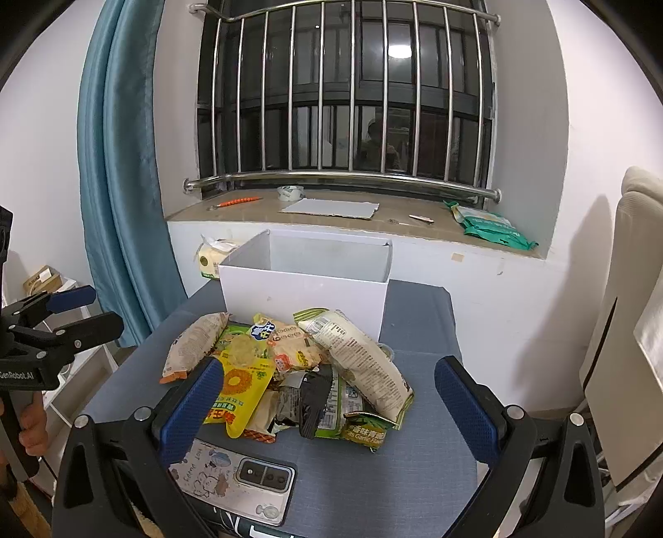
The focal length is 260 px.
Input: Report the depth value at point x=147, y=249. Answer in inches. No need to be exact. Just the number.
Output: 26
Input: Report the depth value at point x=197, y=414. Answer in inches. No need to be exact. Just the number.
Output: 3
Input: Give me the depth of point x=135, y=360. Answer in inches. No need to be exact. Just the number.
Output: 14
